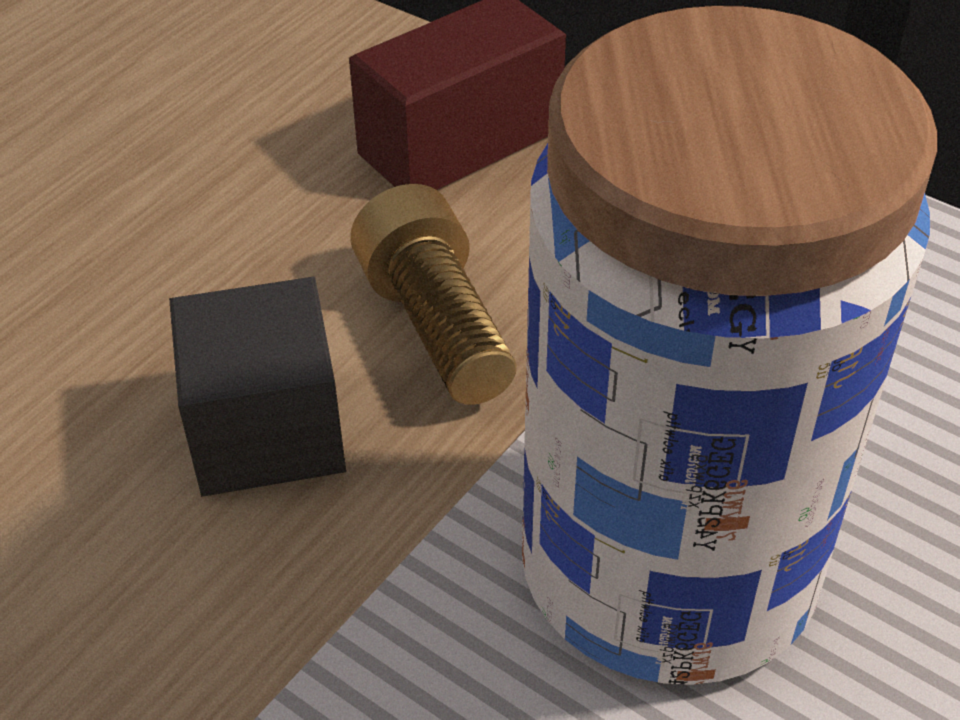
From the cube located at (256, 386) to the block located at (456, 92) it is 13.0 cm.
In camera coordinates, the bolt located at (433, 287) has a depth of 37.5 cm.
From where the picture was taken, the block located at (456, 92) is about 41.6 cm away.
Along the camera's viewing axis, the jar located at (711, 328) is 22.9 cm out.
